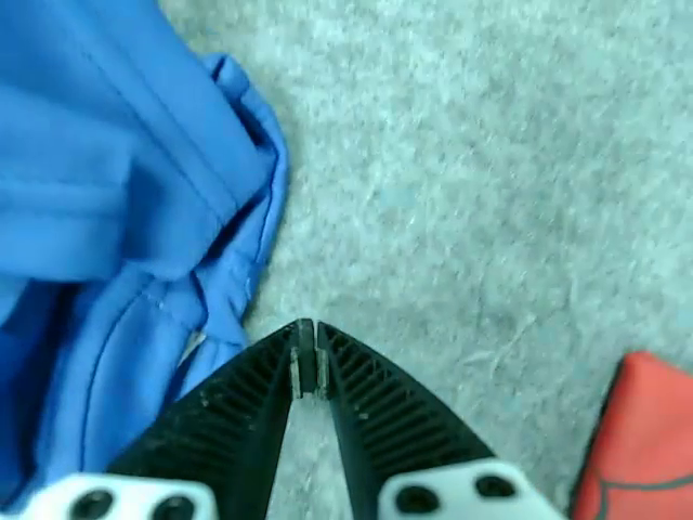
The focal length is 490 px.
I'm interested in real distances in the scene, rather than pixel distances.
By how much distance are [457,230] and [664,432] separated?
9.2cm

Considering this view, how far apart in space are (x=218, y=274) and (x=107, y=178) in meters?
0.044

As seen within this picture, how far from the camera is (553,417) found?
0.161 m

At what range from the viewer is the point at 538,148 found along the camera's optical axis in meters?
0.154

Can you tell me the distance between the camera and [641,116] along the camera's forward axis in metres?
0.155

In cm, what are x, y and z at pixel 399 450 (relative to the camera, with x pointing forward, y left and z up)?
(8.5, -1.1, -3.4)

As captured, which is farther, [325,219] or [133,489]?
[325,219]

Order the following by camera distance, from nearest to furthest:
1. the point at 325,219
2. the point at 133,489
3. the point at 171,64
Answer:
the point at 133,489 < the point at 171,64 < the point at 325,219

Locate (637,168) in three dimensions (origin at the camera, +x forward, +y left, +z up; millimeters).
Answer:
(157, -96, 27)

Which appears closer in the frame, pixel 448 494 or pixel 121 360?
pixel 448 494

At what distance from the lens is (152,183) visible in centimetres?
12.2

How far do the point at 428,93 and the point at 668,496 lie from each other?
0.150 meters

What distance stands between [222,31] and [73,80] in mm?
59

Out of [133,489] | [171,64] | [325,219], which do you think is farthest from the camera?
[325,219]

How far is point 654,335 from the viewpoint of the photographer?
0.162 meters

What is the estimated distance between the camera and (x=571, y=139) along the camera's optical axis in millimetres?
154

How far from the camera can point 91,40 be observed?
110 mm

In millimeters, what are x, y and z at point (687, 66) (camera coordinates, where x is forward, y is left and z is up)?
(156, -112, 59)

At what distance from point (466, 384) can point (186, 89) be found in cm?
11.9

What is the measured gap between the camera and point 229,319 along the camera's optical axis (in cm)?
14.5

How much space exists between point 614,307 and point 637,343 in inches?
0.57

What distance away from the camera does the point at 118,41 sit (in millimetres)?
113

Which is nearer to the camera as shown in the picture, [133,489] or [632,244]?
[133,489]
